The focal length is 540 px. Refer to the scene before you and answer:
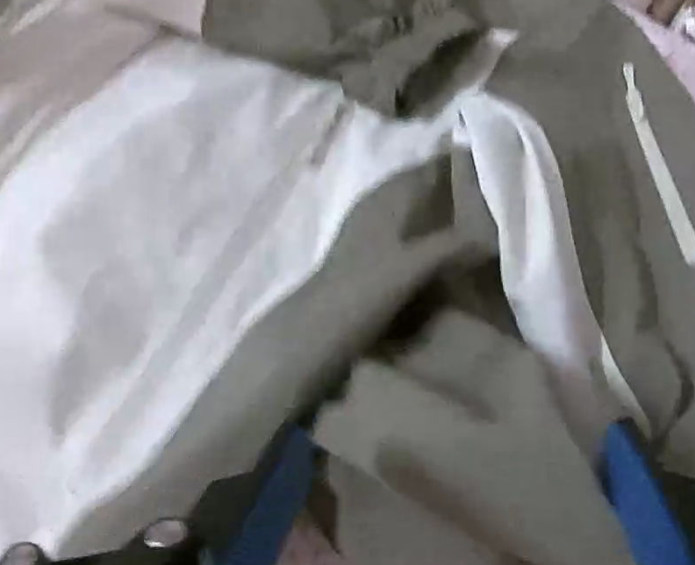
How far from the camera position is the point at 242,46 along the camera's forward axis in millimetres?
298

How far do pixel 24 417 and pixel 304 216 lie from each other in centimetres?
17.4

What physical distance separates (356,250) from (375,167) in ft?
0.201

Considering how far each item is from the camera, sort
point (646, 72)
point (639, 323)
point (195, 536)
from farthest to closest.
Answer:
point (646, 72) → point (639, 323) → point (195, 536)

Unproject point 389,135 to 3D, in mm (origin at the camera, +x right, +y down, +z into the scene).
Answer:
(21, -78, 281)

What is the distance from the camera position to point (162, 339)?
0.240 metres

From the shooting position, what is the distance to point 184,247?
0.849 feet

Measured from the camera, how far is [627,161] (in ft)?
0.860

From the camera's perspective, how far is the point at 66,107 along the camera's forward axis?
0.294 meters

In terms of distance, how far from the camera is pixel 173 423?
22.1cm

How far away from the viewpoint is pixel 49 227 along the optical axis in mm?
258

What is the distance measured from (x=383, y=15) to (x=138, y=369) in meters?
0.231

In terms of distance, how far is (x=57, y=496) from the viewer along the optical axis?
0.674 feet

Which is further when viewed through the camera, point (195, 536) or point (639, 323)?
point (639, 323)

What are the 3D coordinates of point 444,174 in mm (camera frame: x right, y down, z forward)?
(45, -51, 247)

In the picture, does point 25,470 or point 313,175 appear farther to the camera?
point 313,175
